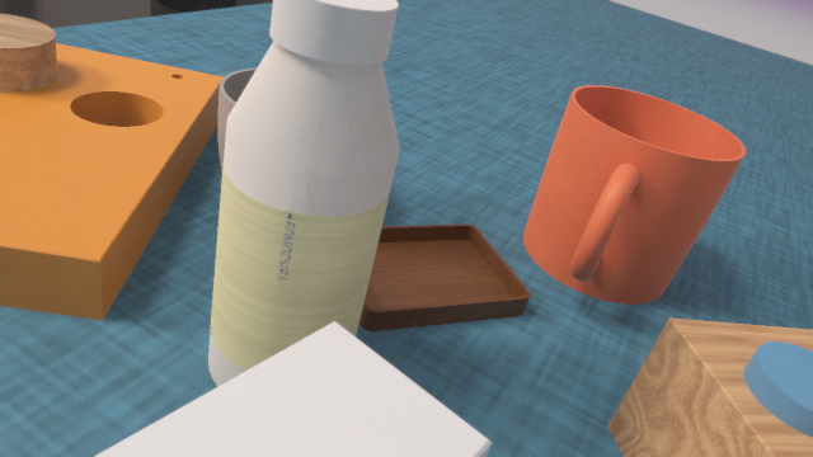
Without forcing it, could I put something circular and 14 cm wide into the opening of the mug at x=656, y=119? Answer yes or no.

no

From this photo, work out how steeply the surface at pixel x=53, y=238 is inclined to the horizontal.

about 0 degrees

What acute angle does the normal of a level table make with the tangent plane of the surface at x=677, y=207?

about 1 degree

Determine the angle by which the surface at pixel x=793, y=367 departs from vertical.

about 90 degrees

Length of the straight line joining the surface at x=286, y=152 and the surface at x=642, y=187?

about 17 cm

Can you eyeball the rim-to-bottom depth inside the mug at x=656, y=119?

about 7 cm

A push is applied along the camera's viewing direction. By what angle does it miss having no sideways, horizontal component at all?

about 59 degrees

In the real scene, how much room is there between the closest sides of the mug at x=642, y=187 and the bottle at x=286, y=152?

about 9 cm

